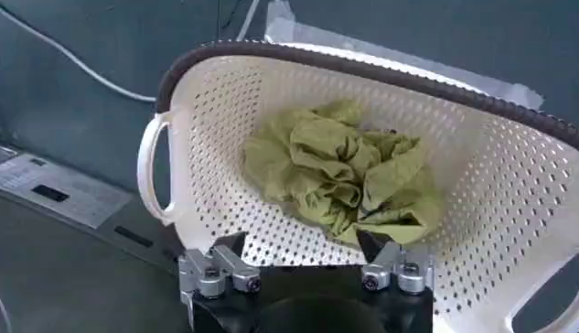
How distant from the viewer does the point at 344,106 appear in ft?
1.25

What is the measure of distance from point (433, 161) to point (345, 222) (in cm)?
14.2

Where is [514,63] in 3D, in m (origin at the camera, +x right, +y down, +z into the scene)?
(0.263, -0.120, 0.351)

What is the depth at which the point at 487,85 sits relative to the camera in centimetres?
35.9

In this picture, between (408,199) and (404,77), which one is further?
(408,199)

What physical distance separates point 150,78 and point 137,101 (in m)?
0.05

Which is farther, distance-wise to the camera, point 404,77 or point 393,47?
point 393,47

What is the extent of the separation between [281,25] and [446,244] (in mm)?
362

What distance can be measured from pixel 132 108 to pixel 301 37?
31.3cm

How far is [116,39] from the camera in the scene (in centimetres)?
46.0

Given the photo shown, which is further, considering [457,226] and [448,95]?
[457,226]

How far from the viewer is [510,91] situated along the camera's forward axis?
1.162ft

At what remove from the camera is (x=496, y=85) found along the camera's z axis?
1.174 ft

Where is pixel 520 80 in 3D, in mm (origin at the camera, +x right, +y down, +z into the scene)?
(273, -102, 354)

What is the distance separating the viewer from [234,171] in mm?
437

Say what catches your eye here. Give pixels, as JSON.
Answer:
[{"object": "basket", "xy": [209, 126]}]

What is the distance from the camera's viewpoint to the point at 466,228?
0.38 meters

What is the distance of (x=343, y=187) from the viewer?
1.305 feet
